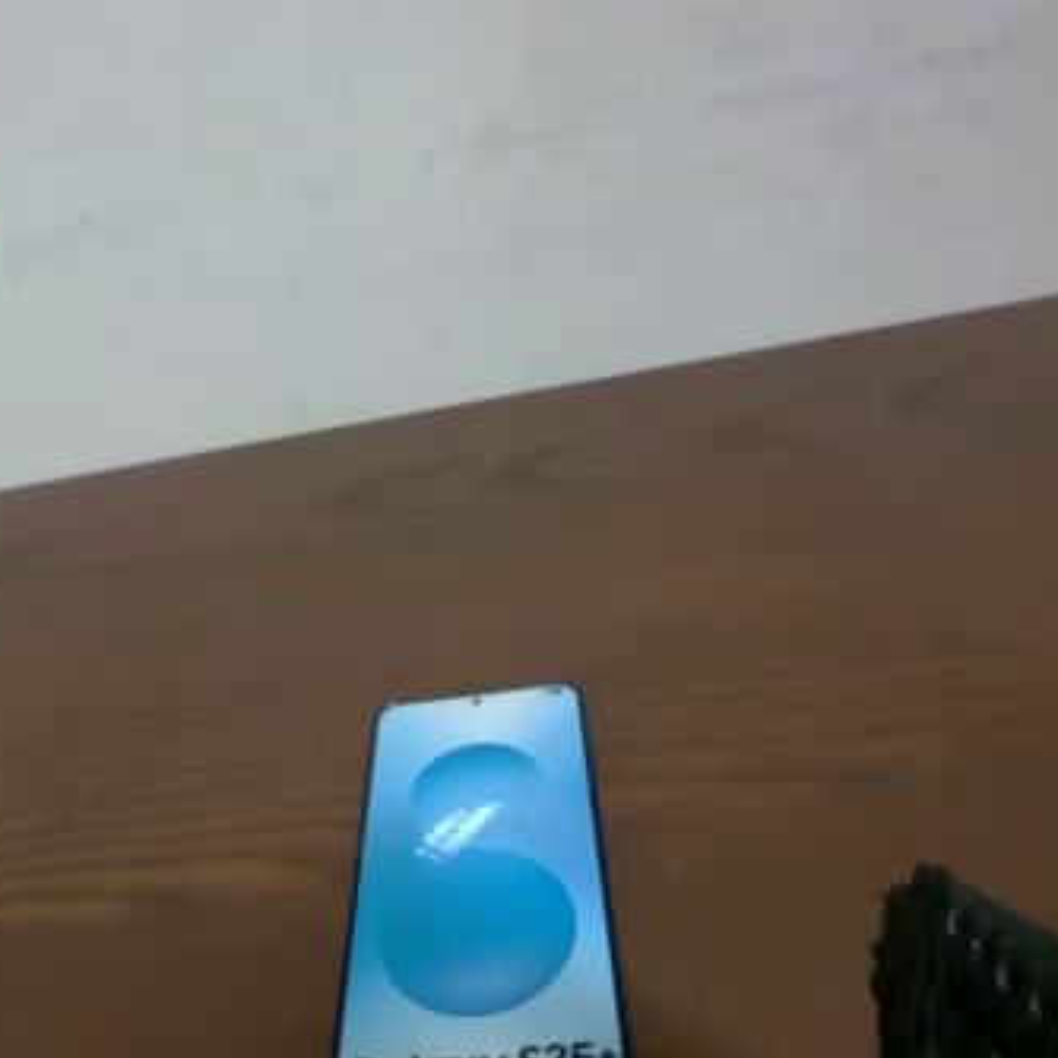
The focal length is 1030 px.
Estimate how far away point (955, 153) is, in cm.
55.0
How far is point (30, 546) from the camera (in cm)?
55.4
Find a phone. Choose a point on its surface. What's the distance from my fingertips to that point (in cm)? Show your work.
Where the fingertips would meet: at (406, 932), depth ≈ 9.5 cm
Phone: at (483, 1043), depth ≈ 25.3 cm
Forward = object depth - fingertip depth = 25.3 - 9.5 = 15.8 cm
Right of the fingertips ≈ 1.7 cm
Down from the fingertips ≈ 8.4 cm
Straight-line distance = √(forward² + right² + down²) = √(15.8² + 1.7² + 8.4²) = 18.0 cm
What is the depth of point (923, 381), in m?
0.53
